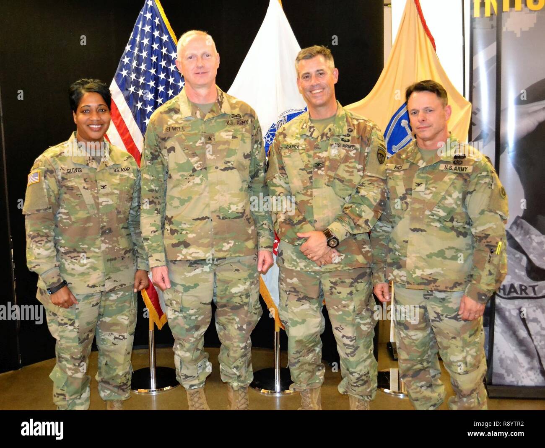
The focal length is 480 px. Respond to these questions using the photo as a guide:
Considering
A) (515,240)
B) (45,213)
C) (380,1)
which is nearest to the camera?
(45,213)

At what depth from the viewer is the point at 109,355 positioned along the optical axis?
8.09ft

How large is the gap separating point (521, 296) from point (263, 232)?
68.5 inches

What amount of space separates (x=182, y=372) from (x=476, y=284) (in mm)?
1478

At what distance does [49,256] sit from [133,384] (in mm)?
1482

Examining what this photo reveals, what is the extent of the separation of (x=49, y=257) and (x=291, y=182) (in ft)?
4.07

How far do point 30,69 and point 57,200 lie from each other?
6.23 ft

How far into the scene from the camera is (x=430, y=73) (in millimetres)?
3381

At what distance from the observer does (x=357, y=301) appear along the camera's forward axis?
7.91 feet

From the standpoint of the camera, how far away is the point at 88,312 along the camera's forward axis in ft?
7.85

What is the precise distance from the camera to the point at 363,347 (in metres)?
2.40

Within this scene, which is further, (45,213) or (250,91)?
(250,91)

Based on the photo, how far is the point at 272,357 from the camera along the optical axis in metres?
4.05

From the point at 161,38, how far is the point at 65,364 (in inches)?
91.0

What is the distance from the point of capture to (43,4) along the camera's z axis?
3699 mm

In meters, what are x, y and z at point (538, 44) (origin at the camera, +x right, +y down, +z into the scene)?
(1.61, -1.09, 2.91)

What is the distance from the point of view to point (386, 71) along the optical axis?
3.42 meters

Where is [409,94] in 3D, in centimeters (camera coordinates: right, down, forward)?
(68, -64, 237)

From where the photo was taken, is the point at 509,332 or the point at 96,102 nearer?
the point at 96,102

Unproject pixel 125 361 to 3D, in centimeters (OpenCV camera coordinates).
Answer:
(-76, 71, 249)

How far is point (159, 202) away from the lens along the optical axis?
95.3 inches

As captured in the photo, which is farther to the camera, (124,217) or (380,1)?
(380,1)

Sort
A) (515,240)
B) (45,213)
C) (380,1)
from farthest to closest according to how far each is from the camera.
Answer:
(380,1) > (515,240) > (45,213)
